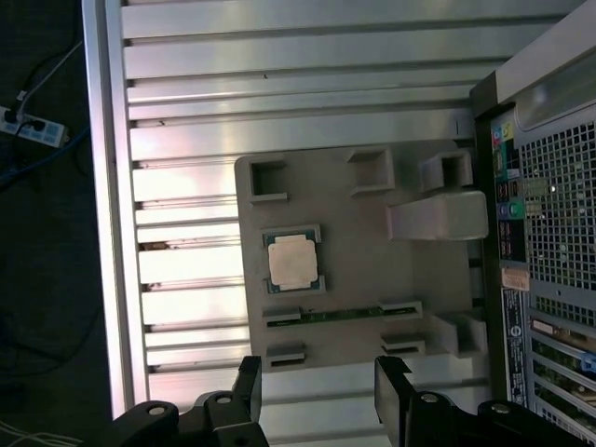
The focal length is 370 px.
Checking pixel (94, 205) against the cpu at (293, 260), the farther from the camera turns out to be pixel (94, 205).
The estimated depth of the pale sticker at (511, 277) from the camera is 33 centimetres.
The image puts pixel (154, 199) at a depth of 36 centimetres.
The distance from the pale sticker at (511, 277) to the cpu at (293, 260) is 20 centimetres.
Seen from the camera, pixel (554, 373) lies at a depth of 31 centimetres.
The camera sees pixel (391, 419) at a depth of 12 centimetres.
Pixel (316, 24) sits 36 centimetres from the camera.
By my estimate, pixel (26, 183) is 114 centimetres from the camera.
